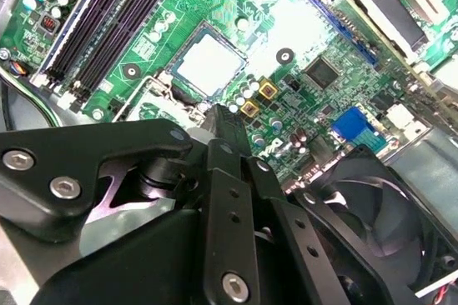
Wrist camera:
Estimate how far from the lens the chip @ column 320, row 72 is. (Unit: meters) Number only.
0.230
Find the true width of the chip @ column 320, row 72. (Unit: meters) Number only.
0.015
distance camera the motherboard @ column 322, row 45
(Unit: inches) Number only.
8.7
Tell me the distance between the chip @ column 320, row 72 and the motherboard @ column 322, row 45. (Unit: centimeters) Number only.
1.8
